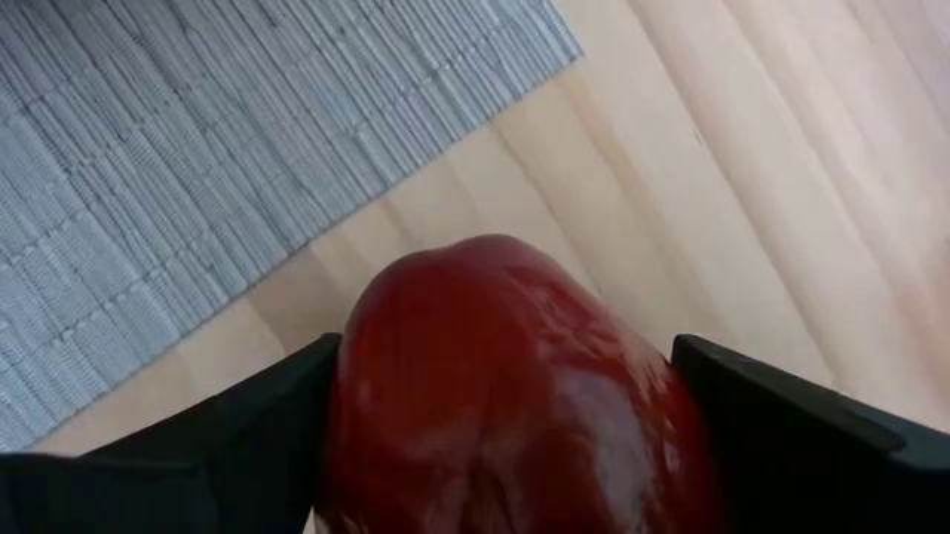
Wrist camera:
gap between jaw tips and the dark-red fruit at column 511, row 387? 3.5 centimetres.
